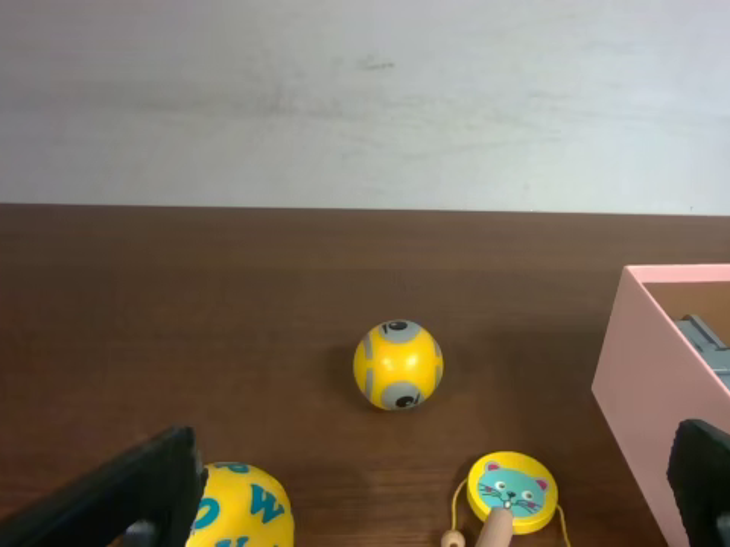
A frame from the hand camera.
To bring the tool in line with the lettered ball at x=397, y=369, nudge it left.
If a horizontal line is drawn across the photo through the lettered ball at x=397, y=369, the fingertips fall below it.
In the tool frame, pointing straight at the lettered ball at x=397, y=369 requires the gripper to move down.
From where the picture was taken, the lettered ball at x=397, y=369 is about 30.5 cm away.
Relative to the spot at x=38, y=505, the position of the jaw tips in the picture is higher.
